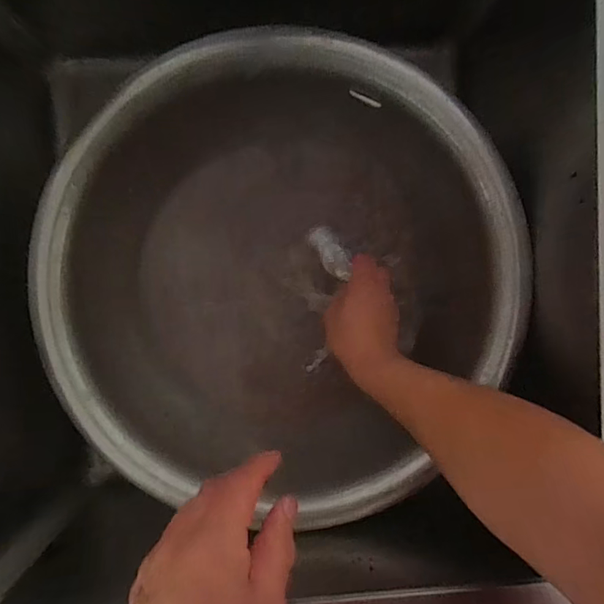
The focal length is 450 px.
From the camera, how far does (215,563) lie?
0.782 ft

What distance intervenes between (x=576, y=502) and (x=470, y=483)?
0.260ft

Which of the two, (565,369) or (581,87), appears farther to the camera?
(565,369)

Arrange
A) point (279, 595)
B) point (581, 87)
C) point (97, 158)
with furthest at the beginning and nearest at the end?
point (97, 158) → point (581, 87) → point (279, 595)

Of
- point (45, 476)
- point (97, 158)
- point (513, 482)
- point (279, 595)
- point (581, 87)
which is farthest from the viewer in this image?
point (45, 476)

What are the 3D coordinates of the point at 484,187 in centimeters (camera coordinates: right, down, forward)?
(17.4, -10.9, 42.3)

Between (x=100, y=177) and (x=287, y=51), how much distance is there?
21.2 cm

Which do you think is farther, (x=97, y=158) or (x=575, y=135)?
(x=97, y=158)

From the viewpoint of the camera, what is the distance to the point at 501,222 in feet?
1.39

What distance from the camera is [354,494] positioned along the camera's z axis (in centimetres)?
44.0

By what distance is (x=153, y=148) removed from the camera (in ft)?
1.44

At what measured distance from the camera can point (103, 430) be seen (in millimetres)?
428

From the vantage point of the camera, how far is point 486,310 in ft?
1.45

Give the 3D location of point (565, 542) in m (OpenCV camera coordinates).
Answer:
(0.152, 0.139, 0.257)

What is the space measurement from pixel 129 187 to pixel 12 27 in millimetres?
214

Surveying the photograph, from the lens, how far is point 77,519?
0.48 meters

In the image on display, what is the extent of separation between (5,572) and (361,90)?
546 millimetres

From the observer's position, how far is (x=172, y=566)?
243 millimetres

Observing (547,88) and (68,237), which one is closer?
(547,88)

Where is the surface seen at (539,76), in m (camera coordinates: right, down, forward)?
(0.204, -0.194, 0.382)

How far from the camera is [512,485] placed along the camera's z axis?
0.951 feet

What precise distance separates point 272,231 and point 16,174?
0.933ft

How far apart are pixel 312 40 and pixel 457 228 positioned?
22.8 cm
